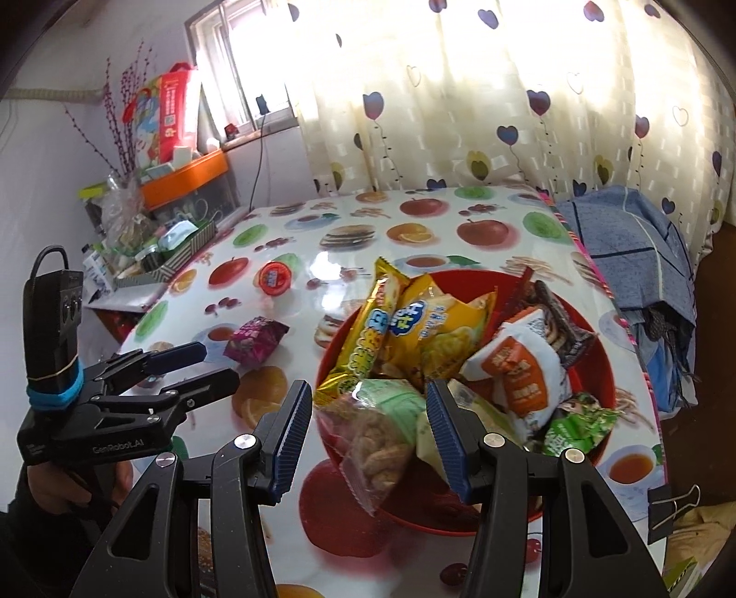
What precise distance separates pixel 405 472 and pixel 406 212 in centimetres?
45.9

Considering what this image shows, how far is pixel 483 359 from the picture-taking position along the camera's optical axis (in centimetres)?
16.0

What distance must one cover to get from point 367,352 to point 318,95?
57.8cm

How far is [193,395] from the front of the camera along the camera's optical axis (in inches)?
5.45

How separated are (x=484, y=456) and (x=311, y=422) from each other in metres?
0.184

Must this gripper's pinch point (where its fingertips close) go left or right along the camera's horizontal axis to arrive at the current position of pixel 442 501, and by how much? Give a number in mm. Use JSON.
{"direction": "right", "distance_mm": 40}

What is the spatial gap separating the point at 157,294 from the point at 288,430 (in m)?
0.632

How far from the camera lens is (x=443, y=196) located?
0.528 metres

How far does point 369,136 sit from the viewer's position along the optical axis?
21.33 inches

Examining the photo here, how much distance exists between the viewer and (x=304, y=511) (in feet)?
0.554

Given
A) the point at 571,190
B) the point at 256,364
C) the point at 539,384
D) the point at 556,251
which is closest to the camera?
the point at 539,384

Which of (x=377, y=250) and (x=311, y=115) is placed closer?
(x=377, y=250)

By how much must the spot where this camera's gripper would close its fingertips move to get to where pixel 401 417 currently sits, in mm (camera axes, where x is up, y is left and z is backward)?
(-17, -17, -9)

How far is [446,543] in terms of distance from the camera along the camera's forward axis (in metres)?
0.136

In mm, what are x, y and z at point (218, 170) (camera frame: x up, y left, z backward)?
(423, 442, -677)

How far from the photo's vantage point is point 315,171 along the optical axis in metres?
0.676

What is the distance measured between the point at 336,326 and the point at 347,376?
0.131 metres

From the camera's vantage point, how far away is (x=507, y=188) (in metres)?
0.504

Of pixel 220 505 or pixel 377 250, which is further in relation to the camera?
pixel 377 250

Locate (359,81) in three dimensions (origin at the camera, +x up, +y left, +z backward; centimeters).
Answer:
(49.0, 1.7, -45.0)

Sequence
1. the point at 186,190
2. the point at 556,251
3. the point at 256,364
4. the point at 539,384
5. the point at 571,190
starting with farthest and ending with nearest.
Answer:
1. the point at 186,190
2. the point at 571,190
3. the point at 556,251
4. the point at 256,364
5. the point at 539,384

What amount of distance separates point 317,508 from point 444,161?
2.145 feet

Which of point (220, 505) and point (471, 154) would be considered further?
point (471, 154)

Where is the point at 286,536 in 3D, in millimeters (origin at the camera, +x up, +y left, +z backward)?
(-164, 59, -154)

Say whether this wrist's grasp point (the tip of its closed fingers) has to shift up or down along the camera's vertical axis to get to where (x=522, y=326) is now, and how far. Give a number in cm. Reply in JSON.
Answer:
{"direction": "up", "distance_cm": 2.7}

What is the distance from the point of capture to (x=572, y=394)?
0.170 m

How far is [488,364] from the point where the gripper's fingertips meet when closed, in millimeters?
77
